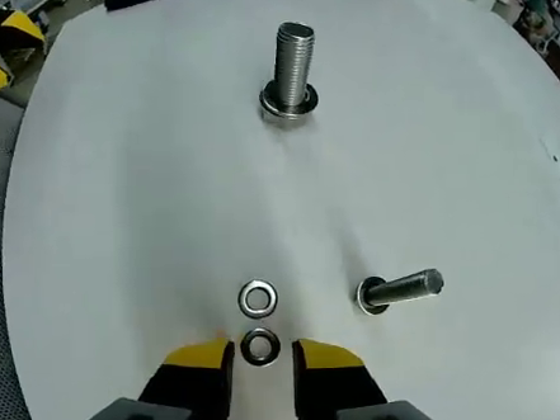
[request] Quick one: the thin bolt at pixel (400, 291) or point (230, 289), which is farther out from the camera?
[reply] point (230, 289)
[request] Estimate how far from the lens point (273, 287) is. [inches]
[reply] 5.3
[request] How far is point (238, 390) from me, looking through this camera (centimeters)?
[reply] 11.2
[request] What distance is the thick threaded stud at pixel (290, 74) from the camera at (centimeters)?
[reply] 13.8
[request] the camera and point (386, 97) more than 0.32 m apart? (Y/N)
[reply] N
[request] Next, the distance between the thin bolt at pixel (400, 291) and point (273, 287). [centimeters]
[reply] 6.4
